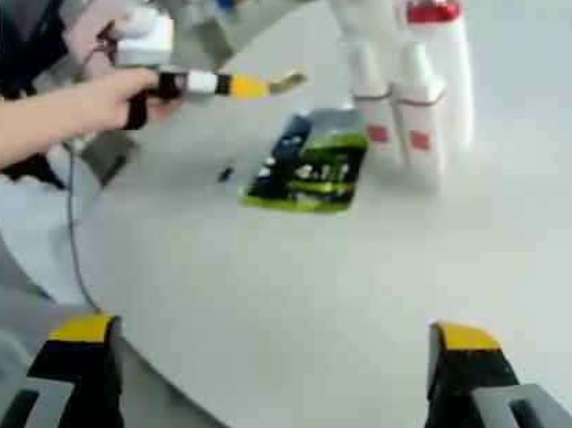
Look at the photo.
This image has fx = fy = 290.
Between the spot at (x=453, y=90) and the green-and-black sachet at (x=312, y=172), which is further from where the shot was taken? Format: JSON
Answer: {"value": "green-and-black sachet at (x=312, y=172)"}
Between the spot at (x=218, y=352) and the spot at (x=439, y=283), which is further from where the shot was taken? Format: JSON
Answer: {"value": "spot at (x=218, y=352)"}
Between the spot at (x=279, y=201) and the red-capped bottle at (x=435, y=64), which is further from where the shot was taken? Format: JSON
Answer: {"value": "spot at (x=279, y=201)"}
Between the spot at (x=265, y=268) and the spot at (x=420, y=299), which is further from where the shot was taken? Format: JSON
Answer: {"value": "spot at (x=265, y=268)"}
